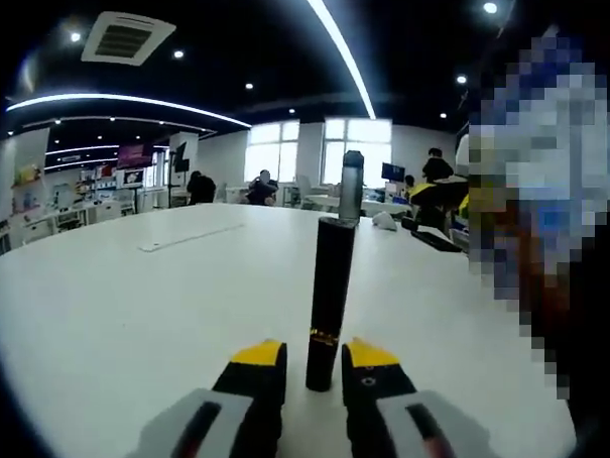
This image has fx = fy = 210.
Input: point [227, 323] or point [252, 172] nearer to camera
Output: point [227, 323]
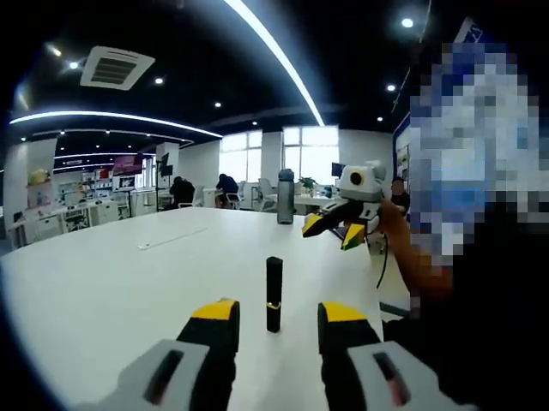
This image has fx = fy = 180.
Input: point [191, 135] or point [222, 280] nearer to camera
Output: point [222, 280]
